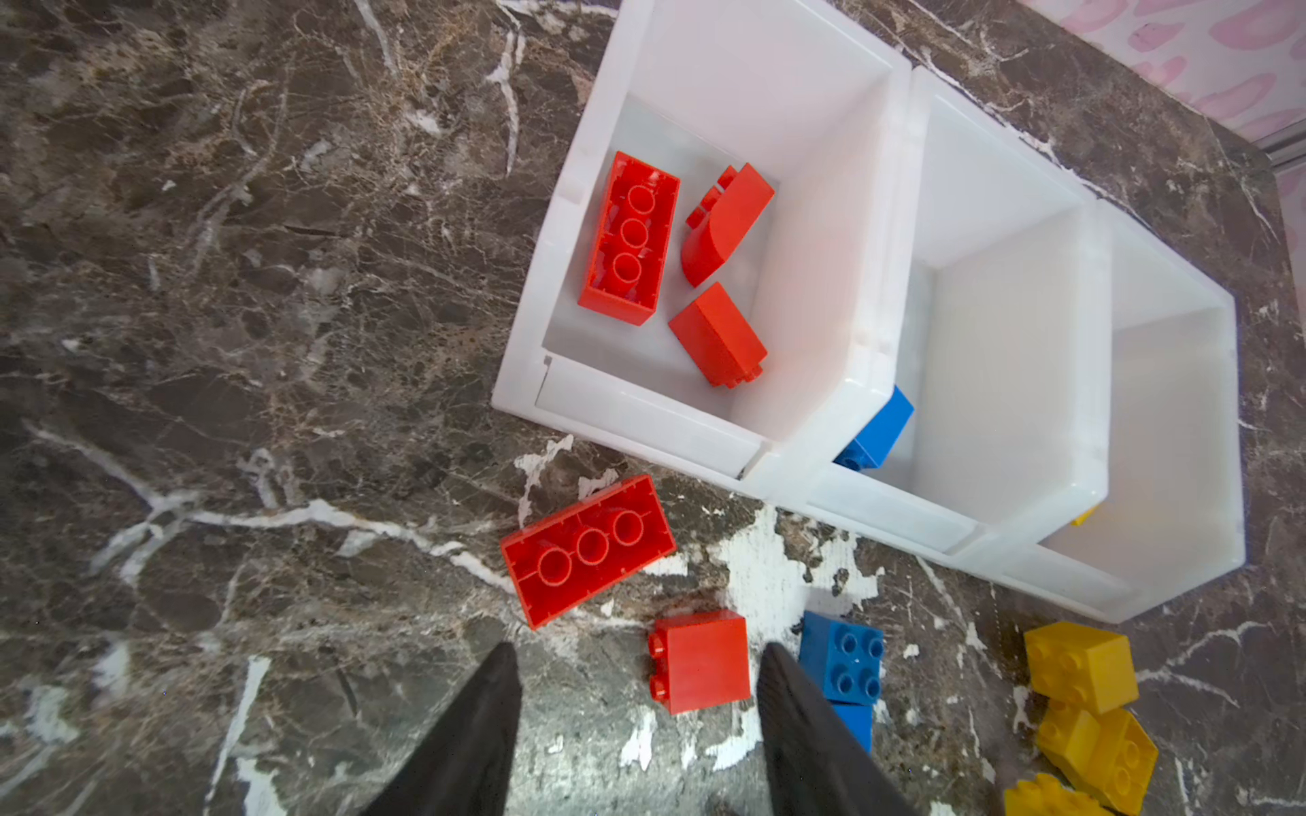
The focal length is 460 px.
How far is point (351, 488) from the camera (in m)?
0.18
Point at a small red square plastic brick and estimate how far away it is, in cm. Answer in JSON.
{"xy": [699, 667], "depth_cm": 19.5}
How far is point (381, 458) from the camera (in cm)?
18.1
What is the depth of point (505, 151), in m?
0.21
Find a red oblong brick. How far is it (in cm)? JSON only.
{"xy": [587, 551], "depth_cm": 18.3}
